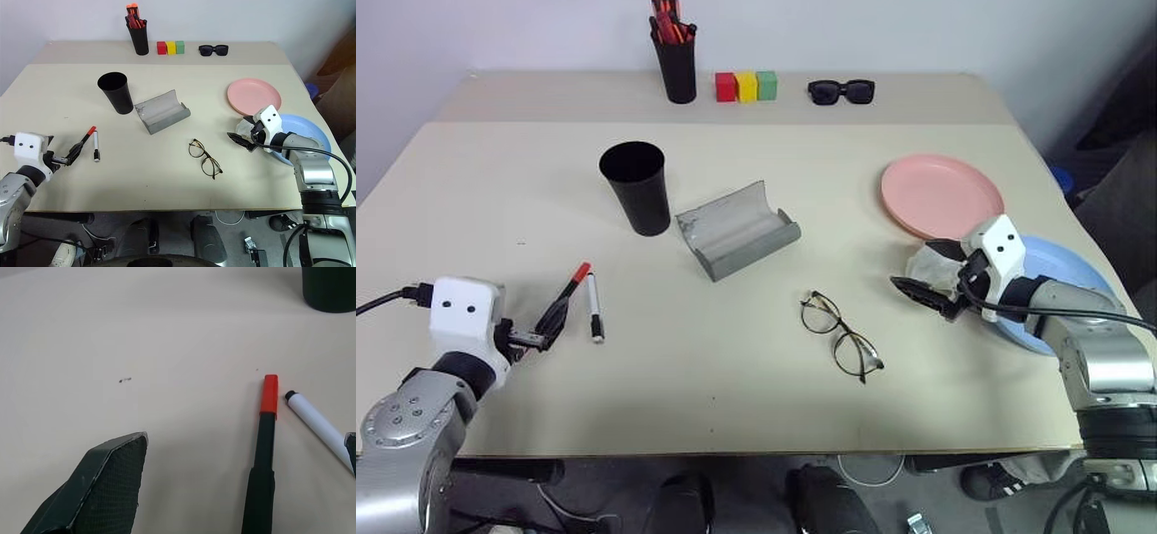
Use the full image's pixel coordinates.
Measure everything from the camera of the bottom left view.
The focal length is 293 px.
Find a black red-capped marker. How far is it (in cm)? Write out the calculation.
Location: (258, 489)
Opposite edges: (248, 482), (274, 484)
Size in the image = sqrt((274 - 248)**2 + (484 - 482)**2) = 26 px
Actual size ~ 1.2 cm
Depth = focal length * actual size / size in the image = 293 * 1.2 / 26 = 13.5 cm
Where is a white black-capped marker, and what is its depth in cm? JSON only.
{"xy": [317, 428], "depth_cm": 15.7}
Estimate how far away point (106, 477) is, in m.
0.070
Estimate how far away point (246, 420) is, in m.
0.174
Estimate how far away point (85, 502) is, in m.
0.061
